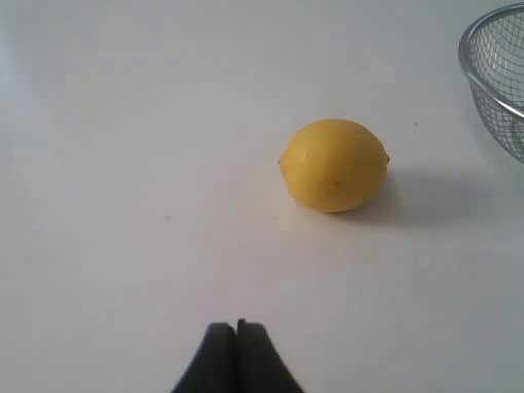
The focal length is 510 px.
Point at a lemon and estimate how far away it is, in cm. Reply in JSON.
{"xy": [333, 165], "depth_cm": 28.1}
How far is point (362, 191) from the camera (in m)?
0.29
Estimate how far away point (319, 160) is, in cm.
28.2
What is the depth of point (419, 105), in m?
0.41
